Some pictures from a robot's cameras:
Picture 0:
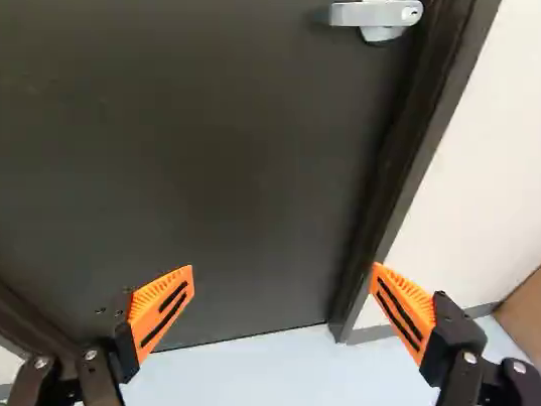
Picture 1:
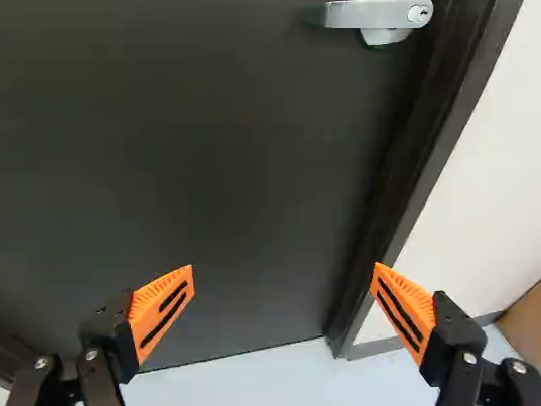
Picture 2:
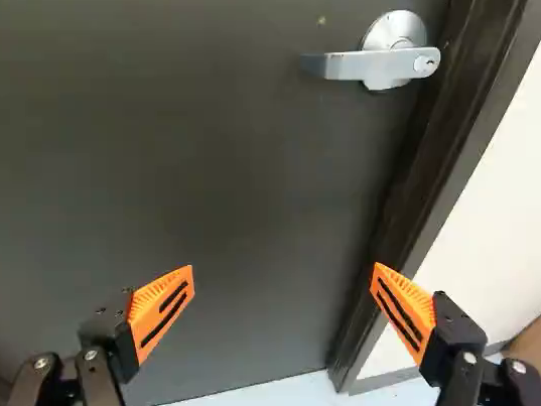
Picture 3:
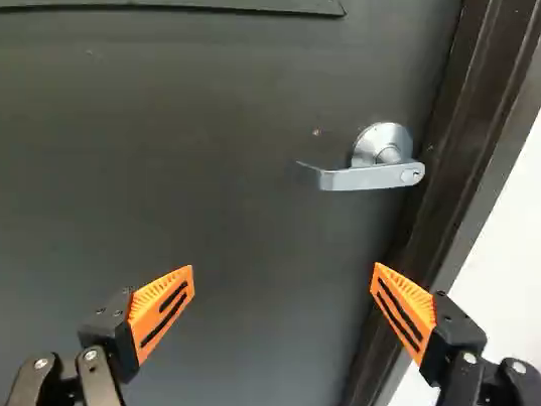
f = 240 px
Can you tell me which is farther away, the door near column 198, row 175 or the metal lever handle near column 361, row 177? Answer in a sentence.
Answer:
Comparing the metal lever handle near column 361, row 177 and the door near column 198, row 175, the more distant object is the door.
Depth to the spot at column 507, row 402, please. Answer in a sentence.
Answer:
From the viewpoint of this photo, the spot at column 507, row 402 is 8.8 cm away.
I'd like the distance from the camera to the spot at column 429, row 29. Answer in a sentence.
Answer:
The spot at column 429, row 29 lies at roughly 26.5 cm from the camera.
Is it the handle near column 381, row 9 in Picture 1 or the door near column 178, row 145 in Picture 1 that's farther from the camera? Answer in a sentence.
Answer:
Comparing how far the handle near column 381, row 9 in Picture 1 and the door near column 178, row 145 in Picture 1 are from the camera, the farther is the door.
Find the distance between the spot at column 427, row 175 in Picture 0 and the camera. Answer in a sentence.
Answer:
Looking through the camera, the spot at column 427, row 175 in Picture 0 is about 49.8 cm away.
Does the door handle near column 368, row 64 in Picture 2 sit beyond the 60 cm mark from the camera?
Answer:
no
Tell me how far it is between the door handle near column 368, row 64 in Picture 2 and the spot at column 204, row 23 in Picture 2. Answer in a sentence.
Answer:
Measured point to point, the door handle near column 368, row 64 in Picture 2 and the spot at column 204, row 23 in Picture 2 are 17.3 cm apart.
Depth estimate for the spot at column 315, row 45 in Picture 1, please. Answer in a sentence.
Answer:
The camera is separated from the spot at column 315, row 45 in Picture 1 by 33.3 cm.
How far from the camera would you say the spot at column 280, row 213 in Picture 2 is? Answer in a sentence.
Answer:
Along the camera's viewing axis, the spot at column 280, row 213 in Picture 2 is 41.4 cm out.
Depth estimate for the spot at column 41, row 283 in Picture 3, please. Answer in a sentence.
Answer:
The image puts the spot at column 41, row 283 in Picture 3 at a depth of 32.8 cm.
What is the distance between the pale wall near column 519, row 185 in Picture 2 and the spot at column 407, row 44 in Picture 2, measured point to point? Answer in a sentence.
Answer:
Going straight from the pale wall near column 519, row 185 in Picture 2 to the spot at column 407, row 44 in Picture 2 covers 32.4 cm.
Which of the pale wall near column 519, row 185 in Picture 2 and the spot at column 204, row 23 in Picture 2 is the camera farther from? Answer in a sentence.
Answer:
In terms of distance to the camera, between the pale wall near column 519, row 185 in Picture 2 and the spot at column 204, row 23 in Picture 2 the larger belongs to the pale wall near column 519, row 185 in Picture 2.
